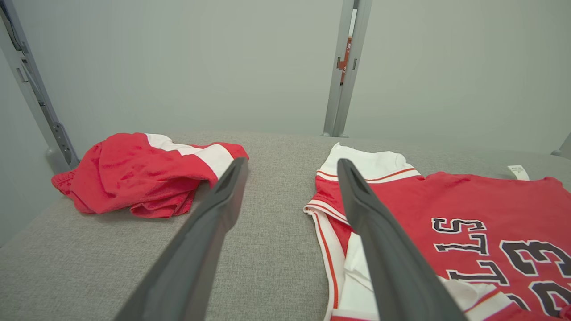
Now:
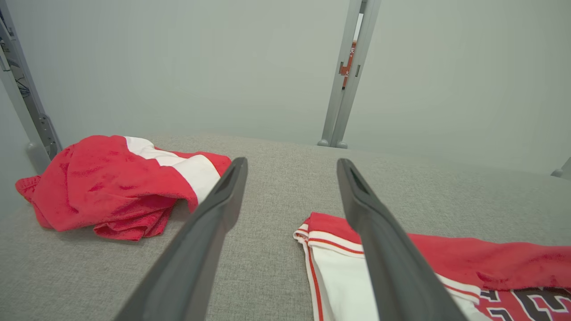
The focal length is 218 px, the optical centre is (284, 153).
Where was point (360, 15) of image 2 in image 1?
[354, 11]
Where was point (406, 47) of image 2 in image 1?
[399, 39]
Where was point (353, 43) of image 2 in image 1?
[348, 39]
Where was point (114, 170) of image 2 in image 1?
[141, 160]
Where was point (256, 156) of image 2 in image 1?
[264, 146]
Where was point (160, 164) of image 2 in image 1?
[182, 154]
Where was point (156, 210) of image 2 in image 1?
[183, 192]
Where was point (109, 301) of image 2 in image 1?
[150, 266]
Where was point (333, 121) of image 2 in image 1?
[333, 114]
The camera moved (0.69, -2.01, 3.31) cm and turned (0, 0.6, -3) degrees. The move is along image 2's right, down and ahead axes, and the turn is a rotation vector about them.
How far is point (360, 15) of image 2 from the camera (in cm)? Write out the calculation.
In image 1: (354, 11)
Lens distortion: small
Without the rotation = (354, 11) rotated by (0, -0.6, 3) degrees = (359, 15)
Shift in x = 359 - 360 = -1 px, too small to triangulate
Estimated depth ≈ 59.5 cm
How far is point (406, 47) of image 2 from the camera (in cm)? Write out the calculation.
In image 1: (399, 39)
Lens distortion: small
Without the rotation = (399, 39) rotated by (0, -0.6, 3) degrees = (402, 46)
Shift in x = 402 - 406 = -4 px, too small to triangulate
Estimated depth ≈ 62.2 cm
